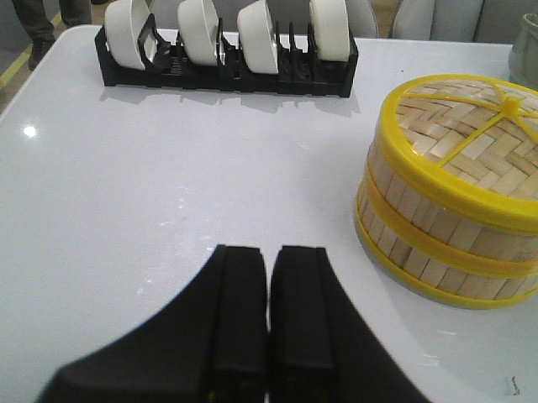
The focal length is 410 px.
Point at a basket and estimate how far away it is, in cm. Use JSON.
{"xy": [447, 207], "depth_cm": 34.6}
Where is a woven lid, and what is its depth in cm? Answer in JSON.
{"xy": [458, 134], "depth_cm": 36.8}
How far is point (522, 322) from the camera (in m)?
0.407
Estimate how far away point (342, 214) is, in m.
0.498
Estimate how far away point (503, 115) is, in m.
0.378
